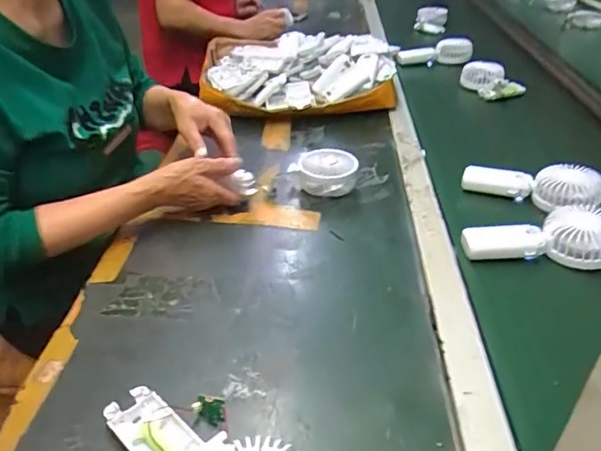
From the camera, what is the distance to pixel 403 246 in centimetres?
62.9

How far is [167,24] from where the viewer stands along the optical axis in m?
1.353

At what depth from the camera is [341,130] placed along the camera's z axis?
2.966 ft

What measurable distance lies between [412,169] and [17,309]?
60.5 centimetres

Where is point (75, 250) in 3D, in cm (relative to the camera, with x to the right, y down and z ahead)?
(-28.4, 3.2, 63.4)

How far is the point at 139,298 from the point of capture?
1.889 ft

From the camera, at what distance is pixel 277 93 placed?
95.9cm

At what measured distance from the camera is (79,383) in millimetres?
470

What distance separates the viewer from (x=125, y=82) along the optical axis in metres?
0.774

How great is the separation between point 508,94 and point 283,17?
604 millimetres

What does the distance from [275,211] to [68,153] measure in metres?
0.280

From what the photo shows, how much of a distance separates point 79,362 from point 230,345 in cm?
14.7

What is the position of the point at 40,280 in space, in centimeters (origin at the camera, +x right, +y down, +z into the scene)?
(-33.0, 7.0, 63.5)

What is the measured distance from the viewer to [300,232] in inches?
26.65

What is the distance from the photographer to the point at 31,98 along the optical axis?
2.055 ft

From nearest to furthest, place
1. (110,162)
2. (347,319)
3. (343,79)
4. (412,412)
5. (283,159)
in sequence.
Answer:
(412,412), (347,319), (110,162), (283,159), (343,79)

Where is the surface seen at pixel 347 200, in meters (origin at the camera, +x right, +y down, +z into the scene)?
(0.069, -0.037, 0.745)

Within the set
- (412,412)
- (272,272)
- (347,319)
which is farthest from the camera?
(272,272)

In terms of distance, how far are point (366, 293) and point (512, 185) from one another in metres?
0.310

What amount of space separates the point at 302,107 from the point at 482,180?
363mm

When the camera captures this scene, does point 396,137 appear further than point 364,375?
Yes

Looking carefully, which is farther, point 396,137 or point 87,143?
point 396,137

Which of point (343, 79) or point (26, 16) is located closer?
point (26, 16)
